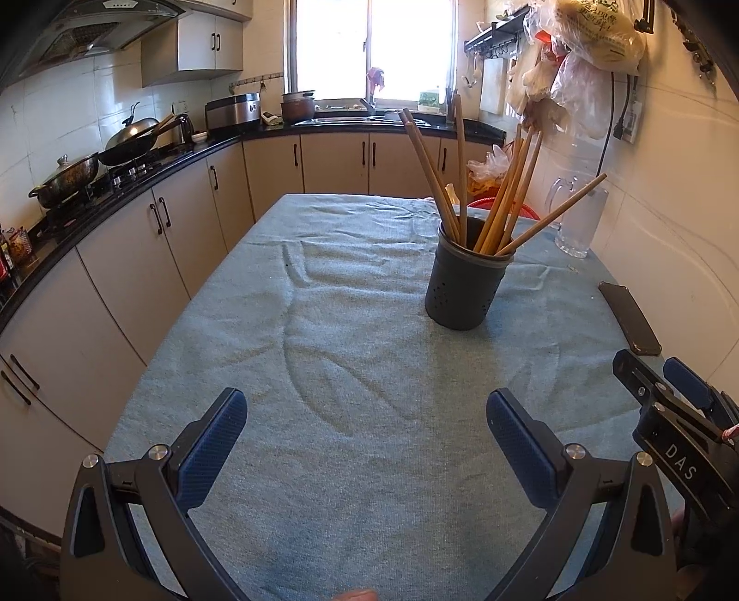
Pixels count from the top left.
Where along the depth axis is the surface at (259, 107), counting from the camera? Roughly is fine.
approximately 1.29 metres
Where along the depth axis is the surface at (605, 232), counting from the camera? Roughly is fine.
approximately 0.53 metres
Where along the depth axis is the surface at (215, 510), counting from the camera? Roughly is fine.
approximately 0.15 metres
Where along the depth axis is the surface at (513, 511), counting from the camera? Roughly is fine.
approximately 0.16 metres
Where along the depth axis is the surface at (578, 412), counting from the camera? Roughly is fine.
approximately 0.22 metres
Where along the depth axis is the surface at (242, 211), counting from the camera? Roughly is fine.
approximately 1.48 metres
